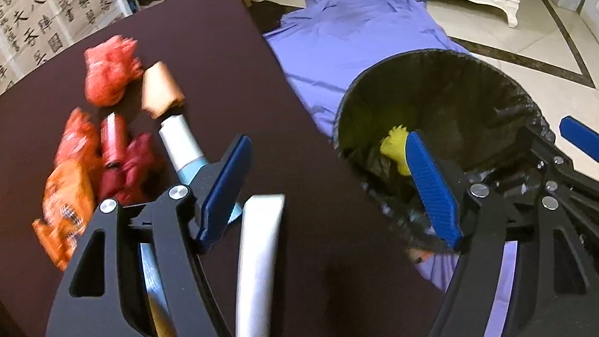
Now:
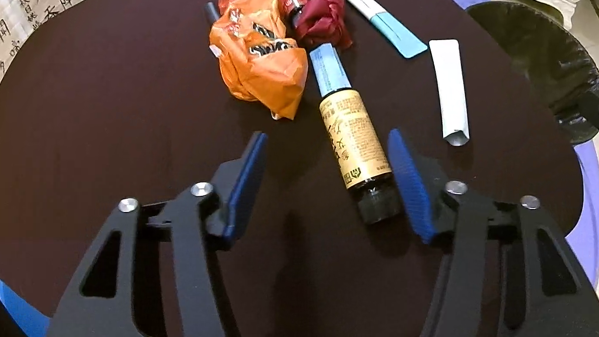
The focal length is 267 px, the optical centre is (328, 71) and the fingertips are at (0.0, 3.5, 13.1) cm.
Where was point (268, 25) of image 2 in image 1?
[76, 206]
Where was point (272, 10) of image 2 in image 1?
[78, 185]
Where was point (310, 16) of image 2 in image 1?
[109, 190]
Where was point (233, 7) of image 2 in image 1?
[51, 183]
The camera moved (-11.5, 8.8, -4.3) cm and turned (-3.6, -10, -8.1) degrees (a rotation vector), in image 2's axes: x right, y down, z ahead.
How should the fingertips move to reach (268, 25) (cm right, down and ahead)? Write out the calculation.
Match in image 1: (76, 206)
Lens distortion: too large to triangulate
Depth ≈ 17.1 cm
Right of the camera ≈ -4.0 cm
Down from the camera ≈ -3.0 cm
From the fingertips = (right, down, depth) - fingertips = (-4.0, -3.0, 17.1) - (0.0, 3.5, 13.1) = (-4.0, -6.5, 4.0) cm
Between the fingers? no
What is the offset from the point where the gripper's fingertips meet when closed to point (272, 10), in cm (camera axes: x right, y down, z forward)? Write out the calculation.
Match in image 1: (78, 185)
Lens distortion: too large to triangulate
Depth ≈ 18.0 cm
Right of the camera ≈ -4.0 cm
Down from the camera ≈ -4.3 cm
From the fingertips = (right, down, depth) - fingertips = (-4.0, -4.3, 18.0) - (0.0, 3.5, 13.1) = (-4.0, -7.8, 4.9) cm
Between the fingers? no
